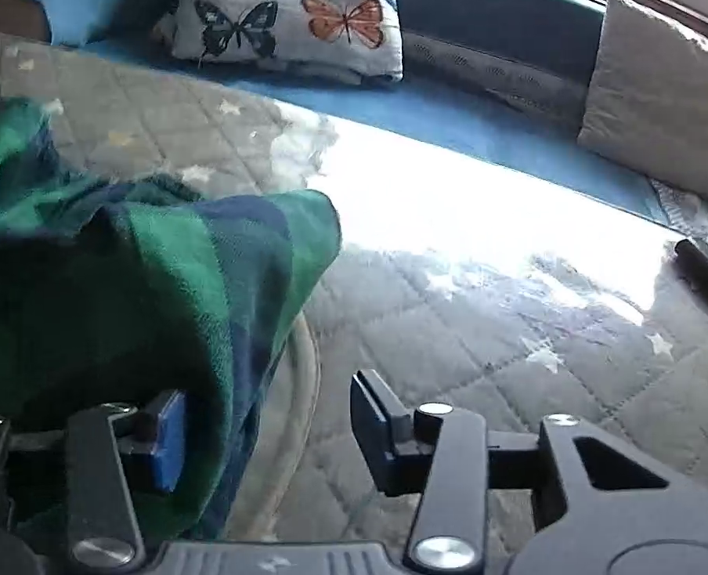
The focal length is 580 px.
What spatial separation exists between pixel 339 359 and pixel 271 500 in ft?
0.28

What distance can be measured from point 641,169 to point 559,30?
47.1 cm

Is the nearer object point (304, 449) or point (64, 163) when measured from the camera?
point (304, 449)

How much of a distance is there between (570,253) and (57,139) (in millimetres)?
387

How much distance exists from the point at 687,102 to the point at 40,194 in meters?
1.70

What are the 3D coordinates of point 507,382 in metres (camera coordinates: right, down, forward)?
(0.080, 0.050, 0.294)

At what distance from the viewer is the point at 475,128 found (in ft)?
4.73

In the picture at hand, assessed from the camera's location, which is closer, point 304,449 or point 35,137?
point 304,449

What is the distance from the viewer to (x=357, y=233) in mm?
368

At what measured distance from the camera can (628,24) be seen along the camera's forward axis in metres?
1.44

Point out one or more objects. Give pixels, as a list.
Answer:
- plaid garment [39,280]

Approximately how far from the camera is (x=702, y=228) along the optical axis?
1.31 m

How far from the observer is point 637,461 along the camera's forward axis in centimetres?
8.2

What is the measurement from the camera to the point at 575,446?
0.298 ft

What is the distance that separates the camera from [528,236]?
41.3 cm

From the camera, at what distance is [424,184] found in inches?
17.20

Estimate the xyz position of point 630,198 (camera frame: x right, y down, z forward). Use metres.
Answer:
(0.700, -0.208, 1.343)
